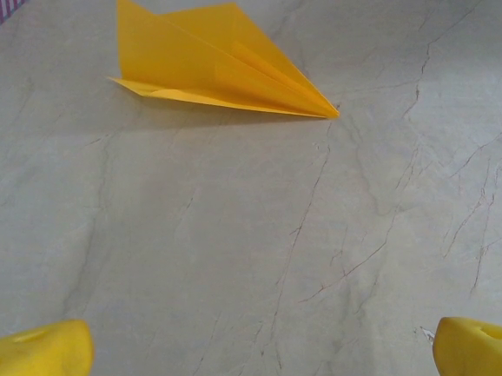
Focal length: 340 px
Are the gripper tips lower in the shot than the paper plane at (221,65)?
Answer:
yes
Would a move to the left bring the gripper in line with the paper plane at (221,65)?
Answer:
yes
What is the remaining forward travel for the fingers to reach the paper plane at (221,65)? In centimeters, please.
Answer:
20.2
